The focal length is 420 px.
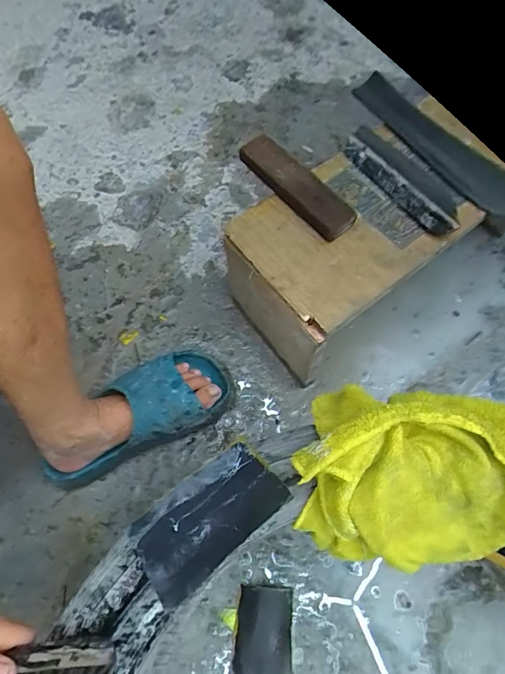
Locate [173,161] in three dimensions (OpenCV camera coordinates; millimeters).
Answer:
(-145, -323, 769)

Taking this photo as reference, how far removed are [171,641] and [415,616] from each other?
27.5 centimetres

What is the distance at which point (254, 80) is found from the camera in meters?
0.840

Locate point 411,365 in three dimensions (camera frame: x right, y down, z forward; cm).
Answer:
(22.6, 4.1, 59.1)

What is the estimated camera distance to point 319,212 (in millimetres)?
466

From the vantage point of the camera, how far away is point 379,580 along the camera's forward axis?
487 millimetres

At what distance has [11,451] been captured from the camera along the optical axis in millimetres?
580

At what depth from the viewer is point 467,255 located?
65.2 centimetres

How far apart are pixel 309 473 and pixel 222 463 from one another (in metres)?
0.077

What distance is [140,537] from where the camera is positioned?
31.8cm

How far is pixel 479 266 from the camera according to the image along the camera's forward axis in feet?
2.115

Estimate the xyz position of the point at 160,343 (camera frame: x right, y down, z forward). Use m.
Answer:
(-0.139, 0.010, 0.629)

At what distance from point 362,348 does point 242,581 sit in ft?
1.110

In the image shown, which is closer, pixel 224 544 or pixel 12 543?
pixel 224 544

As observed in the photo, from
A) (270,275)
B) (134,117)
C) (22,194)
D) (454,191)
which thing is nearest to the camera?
(22,194)

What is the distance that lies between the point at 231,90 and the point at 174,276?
0.468 m

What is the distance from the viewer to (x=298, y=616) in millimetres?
485

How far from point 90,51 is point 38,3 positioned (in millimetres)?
256

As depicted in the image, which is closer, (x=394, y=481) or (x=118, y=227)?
(x=394, y=481)

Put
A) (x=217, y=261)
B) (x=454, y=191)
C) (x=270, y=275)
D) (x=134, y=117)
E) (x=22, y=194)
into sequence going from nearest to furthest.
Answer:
(x=22, y=194) → (x=270, y=275) → (x=454, y=191) → (x=217, y=261) → (x=134, y=117)

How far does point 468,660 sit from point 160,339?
542 mm

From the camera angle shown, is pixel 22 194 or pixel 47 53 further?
pixel 47 53

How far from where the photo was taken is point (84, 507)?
54.3 cm
